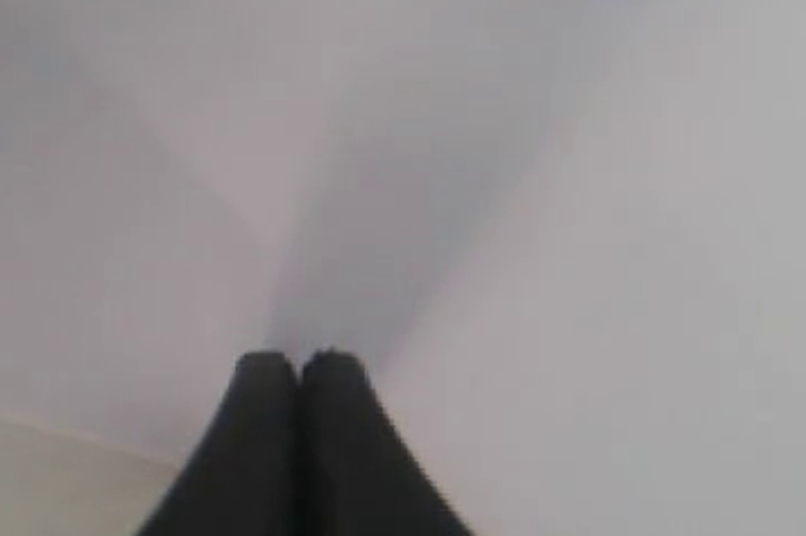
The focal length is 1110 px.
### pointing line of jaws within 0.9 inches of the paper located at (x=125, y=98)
no

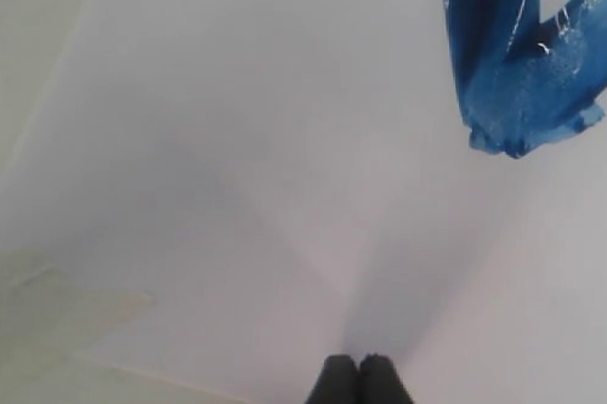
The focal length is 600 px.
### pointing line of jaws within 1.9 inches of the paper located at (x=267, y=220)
yes

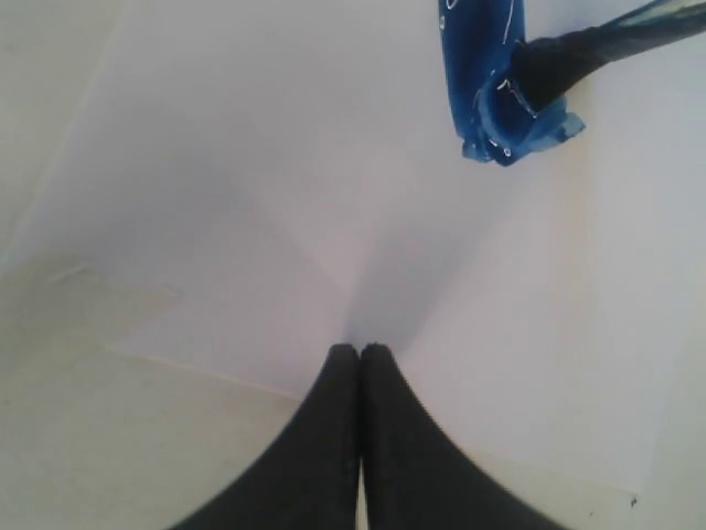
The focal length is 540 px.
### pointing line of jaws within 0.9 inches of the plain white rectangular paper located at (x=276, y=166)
no

